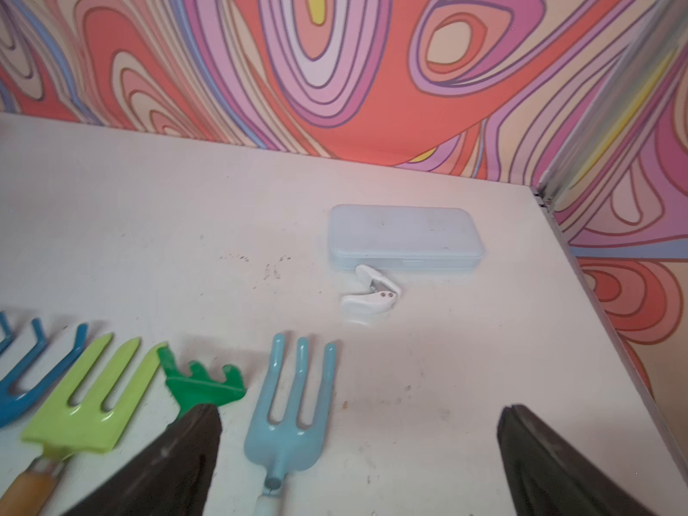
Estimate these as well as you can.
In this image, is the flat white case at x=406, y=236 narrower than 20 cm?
yep
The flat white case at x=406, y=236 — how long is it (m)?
My estimate is 0.205 m.
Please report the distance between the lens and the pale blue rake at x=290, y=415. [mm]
Approximately 251 mm.
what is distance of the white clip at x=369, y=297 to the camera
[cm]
Approximately 31.9 cm.
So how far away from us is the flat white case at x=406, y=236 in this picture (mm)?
About 378 mm from the camera.
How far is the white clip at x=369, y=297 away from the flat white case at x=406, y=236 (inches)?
It's about 4.0 in.
